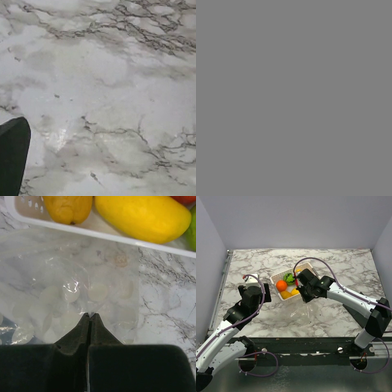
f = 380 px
**Question:** What's the as-the-crow-flies distance from the surface at [99, 7] to the surface at [156, 62], in centimeters? A rough figure will do. Just the number.
**Answer:** 8

**Question:** What's the as-the-crow-flies distance from the surface at [142, 164] to the surface at [126, 195], in centimeters? A rough figure will do. Just the number.
**Answer:** 3

**Question:** What's the as-the-crow-flies distance from the surface at [53, 12] to the surface at [176, 34], in centimeters? A rough figure will do. Just the number.
**Answer:** 13

**Question:** Give me the depth of the surface at [53, 12]. Report lengths in centimeters. A rough figure will do. Just the number.
**Answer:** 39

**Question:** does the surface at [126, 195] sit further than 23 centimetres away from the lens
**Answer:** Yep.

